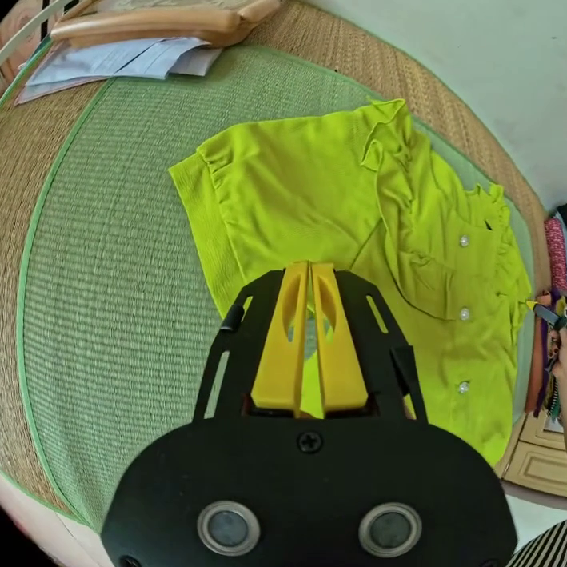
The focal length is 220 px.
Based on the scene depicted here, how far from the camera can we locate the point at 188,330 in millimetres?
216

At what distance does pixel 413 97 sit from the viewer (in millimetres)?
365

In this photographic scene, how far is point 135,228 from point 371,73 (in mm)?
523

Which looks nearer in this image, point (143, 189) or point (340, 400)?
point (340, 400)

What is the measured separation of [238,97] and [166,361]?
1.098ft

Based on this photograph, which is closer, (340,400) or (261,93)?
(340,400)

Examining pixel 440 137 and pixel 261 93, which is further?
pixel 440 137

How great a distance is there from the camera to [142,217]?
20.6cm

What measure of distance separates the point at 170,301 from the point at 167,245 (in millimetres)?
56

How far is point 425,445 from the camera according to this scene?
42 mm

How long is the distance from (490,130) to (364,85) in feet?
2.83

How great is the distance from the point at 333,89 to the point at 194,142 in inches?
10.02

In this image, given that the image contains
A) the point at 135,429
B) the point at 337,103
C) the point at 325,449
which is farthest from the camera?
the point at 337,103

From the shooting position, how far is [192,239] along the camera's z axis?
22.4cm

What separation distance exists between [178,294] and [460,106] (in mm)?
1018

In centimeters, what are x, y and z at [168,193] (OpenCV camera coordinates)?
(-12.6, -9.5, 21.6)

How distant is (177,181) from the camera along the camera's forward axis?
215 mm

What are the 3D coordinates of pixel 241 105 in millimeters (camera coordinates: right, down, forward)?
(-62, -235, 242)

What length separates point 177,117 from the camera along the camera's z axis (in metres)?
0.22

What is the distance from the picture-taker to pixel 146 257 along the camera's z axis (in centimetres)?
20.7

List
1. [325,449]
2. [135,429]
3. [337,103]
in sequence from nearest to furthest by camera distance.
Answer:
[325,449] → [135,429] → [337,103]

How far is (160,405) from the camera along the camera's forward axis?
200 mm

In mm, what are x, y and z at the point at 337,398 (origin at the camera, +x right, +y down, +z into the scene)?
(16, 36, 63)
